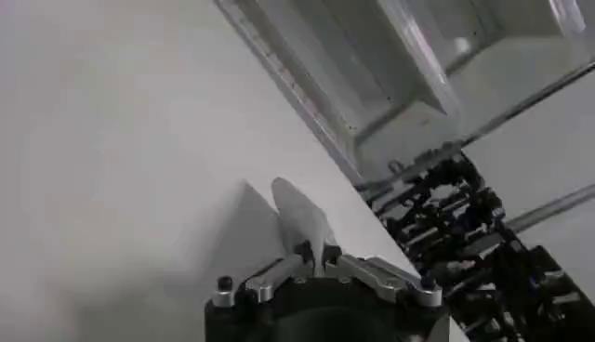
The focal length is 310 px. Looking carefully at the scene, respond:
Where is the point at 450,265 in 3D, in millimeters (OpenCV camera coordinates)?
(763, 453, 1532)

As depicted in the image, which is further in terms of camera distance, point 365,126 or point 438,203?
point 365,126

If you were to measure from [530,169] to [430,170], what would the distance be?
0.829m

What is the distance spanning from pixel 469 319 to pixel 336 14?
1.490m

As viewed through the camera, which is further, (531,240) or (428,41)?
(531,240)

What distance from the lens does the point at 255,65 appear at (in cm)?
53.3

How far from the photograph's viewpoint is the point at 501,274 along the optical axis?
1378mm

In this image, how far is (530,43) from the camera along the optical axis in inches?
38.49

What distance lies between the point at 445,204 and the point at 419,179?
178mm

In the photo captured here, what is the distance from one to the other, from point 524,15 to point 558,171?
1033mm

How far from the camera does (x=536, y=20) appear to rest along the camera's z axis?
3.040ft

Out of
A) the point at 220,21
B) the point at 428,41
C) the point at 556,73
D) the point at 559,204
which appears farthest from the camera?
the point at 559,204

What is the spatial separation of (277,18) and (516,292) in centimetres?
161.6

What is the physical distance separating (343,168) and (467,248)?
0.929 meters

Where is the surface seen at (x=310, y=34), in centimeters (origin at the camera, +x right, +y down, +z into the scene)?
(4.4, -53.3, 116.2)

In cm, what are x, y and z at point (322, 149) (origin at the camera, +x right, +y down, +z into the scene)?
(4.5, -4.9, 58.7)

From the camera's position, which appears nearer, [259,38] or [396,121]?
[259,38]

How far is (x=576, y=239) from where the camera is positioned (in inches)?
70.39

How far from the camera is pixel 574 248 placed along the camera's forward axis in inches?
71.67

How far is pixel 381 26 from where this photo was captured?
1.128 m

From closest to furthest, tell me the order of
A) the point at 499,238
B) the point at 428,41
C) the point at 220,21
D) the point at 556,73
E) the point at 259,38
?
1. the point at 220,21
2. the point at 556,73
3. the point at 259,38
4. the point at 428,41
5. the point at 499,238

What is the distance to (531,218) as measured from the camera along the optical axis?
1.738m

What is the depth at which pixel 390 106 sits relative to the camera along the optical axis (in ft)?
4.140
